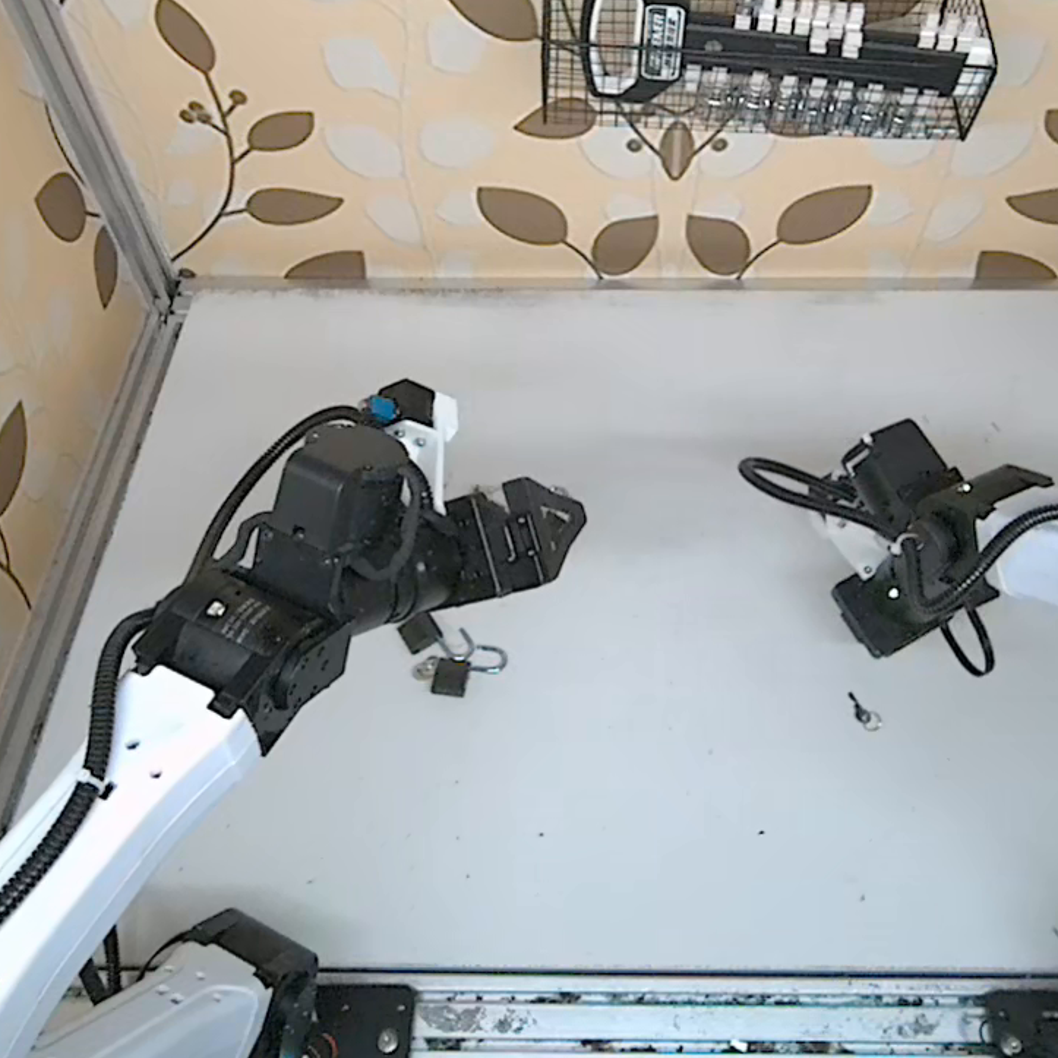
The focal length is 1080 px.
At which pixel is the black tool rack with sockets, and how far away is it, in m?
(792, 62), 0.845 m
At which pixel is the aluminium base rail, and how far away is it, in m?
(612, 1049), 0.761 m
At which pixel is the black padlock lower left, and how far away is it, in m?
(449, 678), 0.925 m
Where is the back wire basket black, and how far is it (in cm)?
(672, 10), 84.0 cm
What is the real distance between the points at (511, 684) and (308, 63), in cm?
62.2
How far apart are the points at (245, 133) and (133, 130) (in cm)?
11.3
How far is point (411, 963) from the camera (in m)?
0.794
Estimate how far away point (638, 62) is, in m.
0.883
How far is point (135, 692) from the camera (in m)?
0.500
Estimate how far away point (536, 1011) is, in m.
0.771
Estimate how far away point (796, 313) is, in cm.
120.8
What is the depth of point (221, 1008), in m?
0.608
